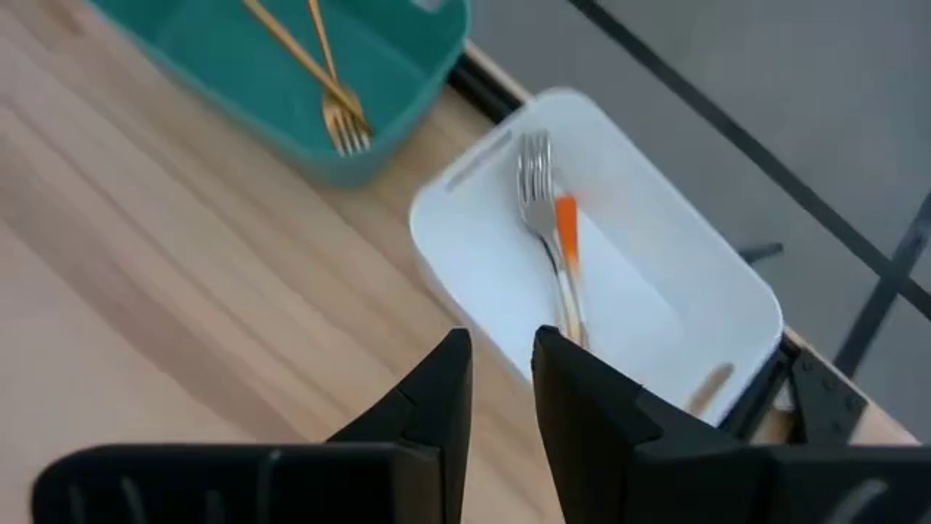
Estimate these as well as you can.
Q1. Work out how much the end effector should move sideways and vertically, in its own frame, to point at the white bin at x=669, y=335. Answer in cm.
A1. 13.2 centimetres to the right, then 10.4 centimetres down

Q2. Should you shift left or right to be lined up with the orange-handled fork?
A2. Right

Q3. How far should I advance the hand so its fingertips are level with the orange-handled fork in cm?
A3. 20.6 centimetres

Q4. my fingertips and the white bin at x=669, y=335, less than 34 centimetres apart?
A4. Yes

